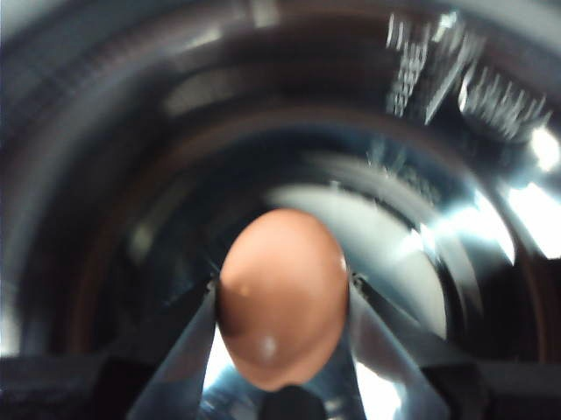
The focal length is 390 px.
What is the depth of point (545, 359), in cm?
14.1
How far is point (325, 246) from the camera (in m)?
0.121
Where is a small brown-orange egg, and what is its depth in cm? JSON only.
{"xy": [283, 292], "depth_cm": 10.9}
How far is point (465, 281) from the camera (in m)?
0.172
